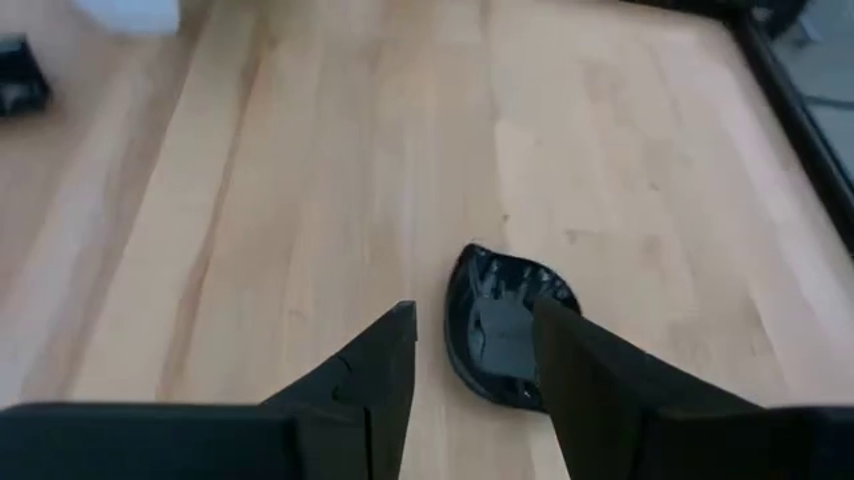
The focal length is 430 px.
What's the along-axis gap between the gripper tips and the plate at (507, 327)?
10.9 centimeters
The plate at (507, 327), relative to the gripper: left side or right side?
right
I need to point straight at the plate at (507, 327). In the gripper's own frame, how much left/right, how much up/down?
3.2 centimeters to the right and 7.1 centimeters down
